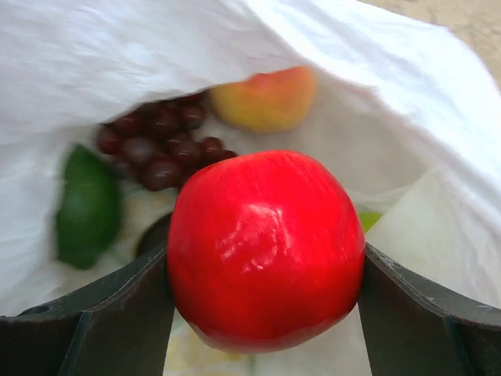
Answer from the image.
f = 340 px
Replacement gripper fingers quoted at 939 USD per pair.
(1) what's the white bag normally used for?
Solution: It's normally used for holding and carrying things like groceries.
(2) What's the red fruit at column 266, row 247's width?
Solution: 6.6 cm
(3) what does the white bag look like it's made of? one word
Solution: Plastic
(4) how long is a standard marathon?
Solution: A standard marathon is 42.195 km, about 26.2 miles.
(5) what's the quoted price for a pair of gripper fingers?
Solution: 939 USD per pair
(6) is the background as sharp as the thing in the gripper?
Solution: No, the background is noticeably blurrier than the held object.
